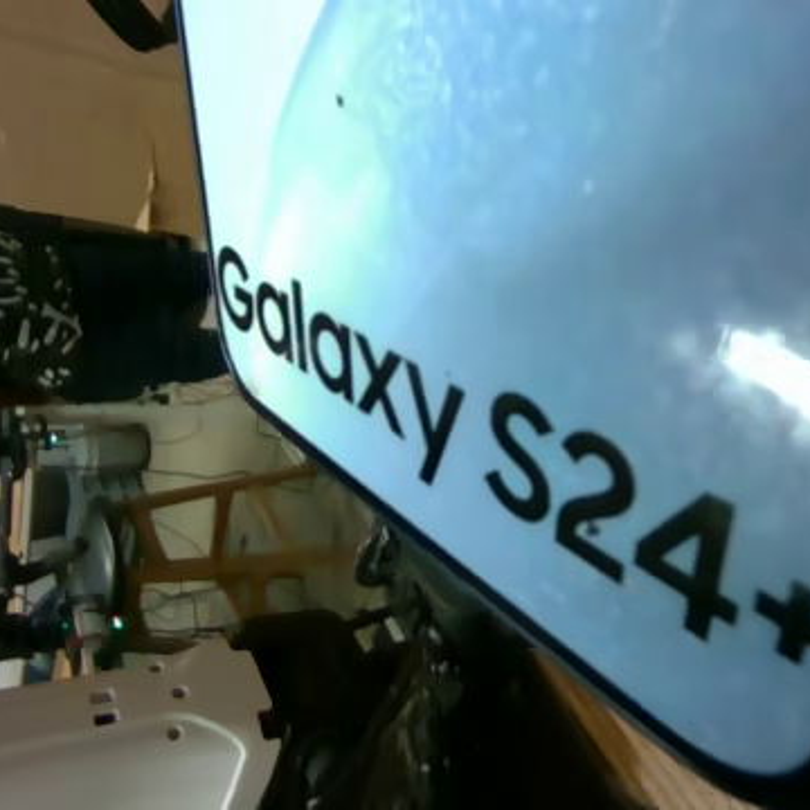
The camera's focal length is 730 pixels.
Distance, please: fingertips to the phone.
About 7.2cm

